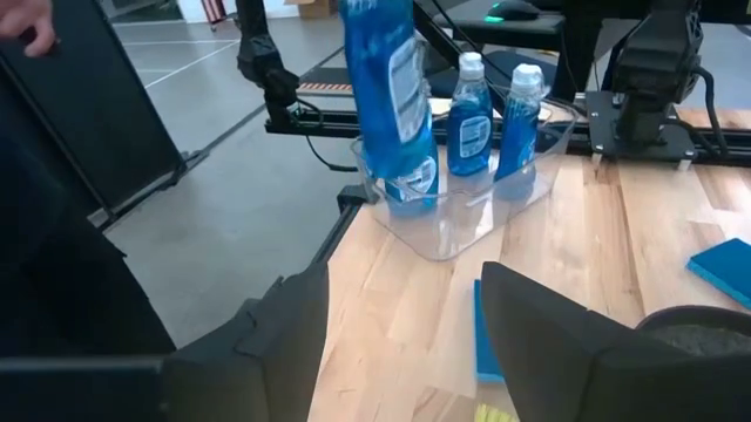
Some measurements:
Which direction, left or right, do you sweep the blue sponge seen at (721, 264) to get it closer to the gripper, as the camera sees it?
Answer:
left
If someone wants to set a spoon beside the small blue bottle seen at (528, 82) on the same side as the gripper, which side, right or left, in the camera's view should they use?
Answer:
left
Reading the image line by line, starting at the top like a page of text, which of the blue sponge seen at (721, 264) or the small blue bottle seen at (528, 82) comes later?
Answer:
the blue sponge
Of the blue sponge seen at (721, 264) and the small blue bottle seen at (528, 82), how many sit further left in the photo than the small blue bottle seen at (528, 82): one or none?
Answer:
none
